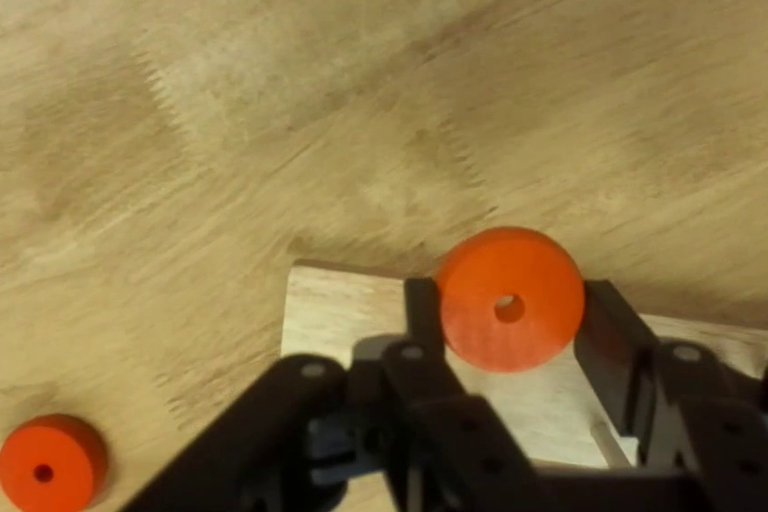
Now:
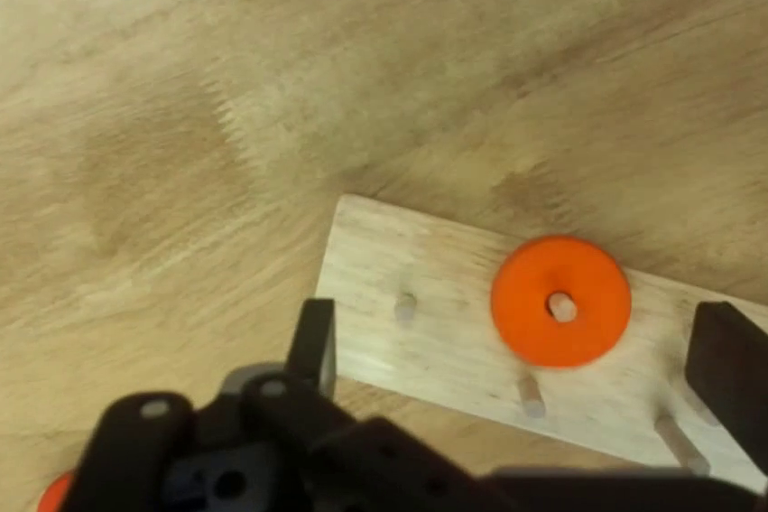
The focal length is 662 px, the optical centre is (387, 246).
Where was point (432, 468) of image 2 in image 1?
on the gripper
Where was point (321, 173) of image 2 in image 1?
[248, 136]
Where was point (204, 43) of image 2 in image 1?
[133, 16]
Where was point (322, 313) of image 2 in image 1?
on the gripper
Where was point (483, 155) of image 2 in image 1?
[395, 115]
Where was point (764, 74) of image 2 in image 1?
[642, 34]
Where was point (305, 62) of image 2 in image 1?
[228, 32]
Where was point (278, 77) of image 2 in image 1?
[204, 46]
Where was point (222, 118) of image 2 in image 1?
[153, 87]
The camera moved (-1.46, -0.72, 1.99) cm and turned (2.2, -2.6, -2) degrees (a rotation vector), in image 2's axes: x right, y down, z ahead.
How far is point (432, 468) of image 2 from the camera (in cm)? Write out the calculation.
In image 1: it moves with the camera, so can't triangulate
Estimated depth ≈ 8.8 cm
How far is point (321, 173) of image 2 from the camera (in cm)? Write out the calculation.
In image 1: (248, 136)
Lens distortion: small
With the camera's turn undone = (248, 136) rotated by (-2.2, 2.6, 2) degrees = (283, 159)
Disparity in x = 283 − 321 = -38 px
Pixels from centre = 283 − 387 = -104 px
Depth = (focal length × move right − pixels from centre × move ahead) / disparity = (662 × (-1.46) − (-104) × 1.99) / (-38) = (-966.52 − (-206.96)) / (-38) = -759.56 / (-38) = 20.0 cm
